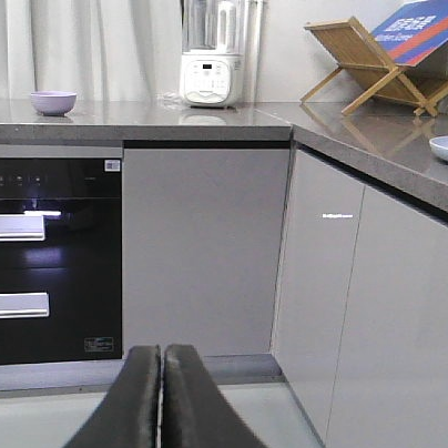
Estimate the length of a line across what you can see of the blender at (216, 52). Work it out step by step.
Actual span ≈ 18.7 cm
Edges: (183, 51), (242, 54)
Apparent span = √((242 − 183)² + (54 − 51)²) = 59 px
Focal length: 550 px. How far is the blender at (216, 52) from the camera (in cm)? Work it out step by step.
Depth = focal length × actual span ÷ apparent span = 550 × 18.7 ÷ 59 = 174.3 cm
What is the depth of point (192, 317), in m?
1.66
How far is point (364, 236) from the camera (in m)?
1.10
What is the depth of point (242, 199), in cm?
153.6
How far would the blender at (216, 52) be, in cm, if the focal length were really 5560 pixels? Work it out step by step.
Depth = focal length × actual span ÷ apparent span = 5560 × 18.7 ÷ 59 = 1762.2 cm
